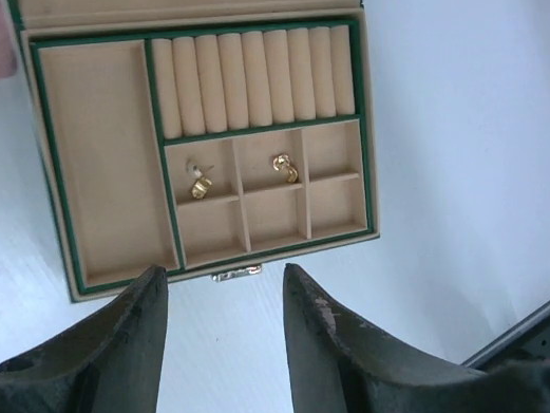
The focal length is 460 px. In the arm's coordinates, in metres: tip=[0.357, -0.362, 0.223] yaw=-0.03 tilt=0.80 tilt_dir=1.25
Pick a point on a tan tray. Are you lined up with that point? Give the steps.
Tan tray: at (102, 162)
Where the gripper would land if it went straight down: (158, 217)
Error right in the image ≈ -0.034 m
Error up in the image ≈ 0.036 m
Image right, in the arm's axes = (cos(yaw), sin(yaw)) = (cos(-0.03), sin(-0.03)) = (1.000, -0.030)
Image up, in the arm's axes = (-sin(yaw), cos(yaw)) = (0.030, 1.000)
Move = error right · image right + error up · image up = -0.034 · (1.000, -0.030) + 0.036 · (0.030, 1.000) = (-0.033, 0.037) m
New position = tip + move = (0.357, -0.362) + (-0.033, 0.037) = (0.324, -0.325) m
Distance to move = √((-0.033)² + 0.037²) = 0.050 m
Lined up (within 0.02 m)? 0.050 ≥ 0.02, so no
